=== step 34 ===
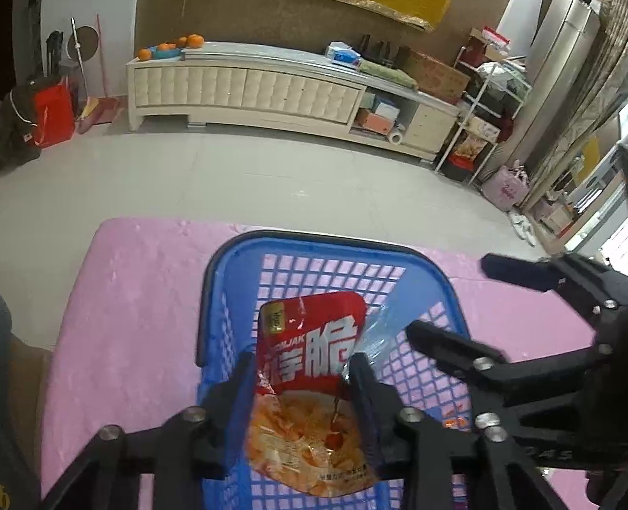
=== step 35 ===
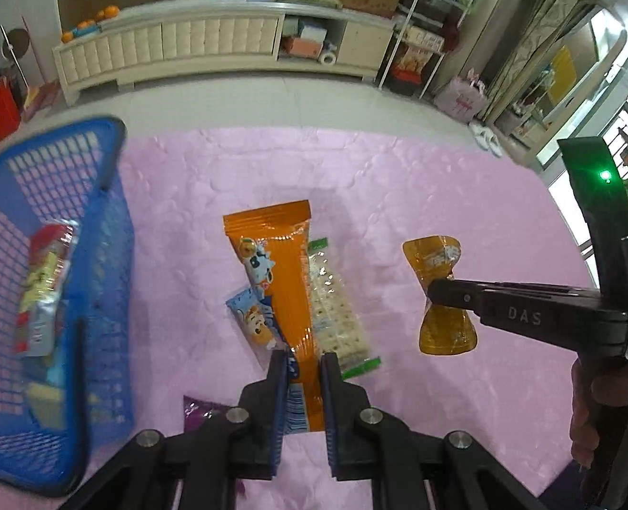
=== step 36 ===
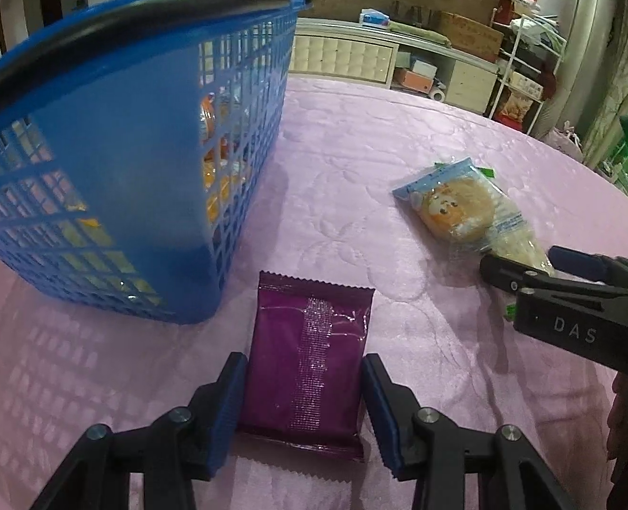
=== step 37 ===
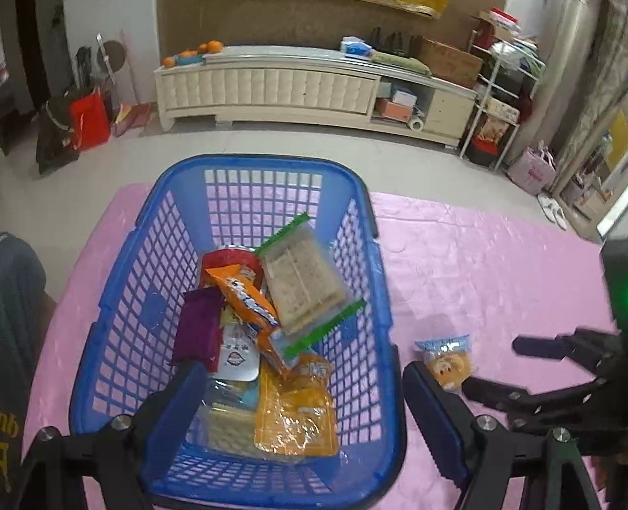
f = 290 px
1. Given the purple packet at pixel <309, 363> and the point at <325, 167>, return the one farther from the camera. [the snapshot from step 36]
It's the point at <325, 167>.
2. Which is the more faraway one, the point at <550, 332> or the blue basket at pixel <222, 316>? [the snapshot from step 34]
The point at <550, 332>, it's more distant.
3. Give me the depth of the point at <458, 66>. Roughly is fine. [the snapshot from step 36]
It's 1110 mm away.
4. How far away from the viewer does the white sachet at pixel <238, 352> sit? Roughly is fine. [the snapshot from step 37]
The camera is 215 mm from the white sachet at pixel <238, 352>.
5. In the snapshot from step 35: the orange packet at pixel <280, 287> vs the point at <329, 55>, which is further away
Farther: the point at <329, 55>
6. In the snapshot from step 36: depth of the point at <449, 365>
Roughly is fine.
About 138 mm from the camera.
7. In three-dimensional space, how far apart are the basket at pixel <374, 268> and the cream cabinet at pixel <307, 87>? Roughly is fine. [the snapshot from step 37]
About 1356 mm, straight-line.
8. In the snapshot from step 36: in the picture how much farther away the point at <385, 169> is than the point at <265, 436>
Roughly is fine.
137 mm, approximately.
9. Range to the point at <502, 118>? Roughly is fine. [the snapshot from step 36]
The point at <502, 118> sits about 1236 mm away.
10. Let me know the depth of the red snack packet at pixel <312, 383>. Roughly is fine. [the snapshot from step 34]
The red snack packet at pixel <312, 383> sits about 117 mm away.
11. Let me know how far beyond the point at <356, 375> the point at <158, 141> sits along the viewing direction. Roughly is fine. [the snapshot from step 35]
By about 100 mm.
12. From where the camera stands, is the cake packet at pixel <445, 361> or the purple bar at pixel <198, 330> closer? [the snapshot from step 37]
The purple bar is the nearer one.
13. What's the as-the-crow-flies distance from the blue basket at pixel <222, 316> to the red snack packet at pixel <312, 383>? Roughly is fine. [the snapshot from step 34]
I get 72 mm.
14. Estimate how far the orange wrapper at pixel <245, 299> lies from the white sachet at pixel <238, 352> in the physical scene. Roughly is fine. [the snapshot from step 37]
About 43 mm.
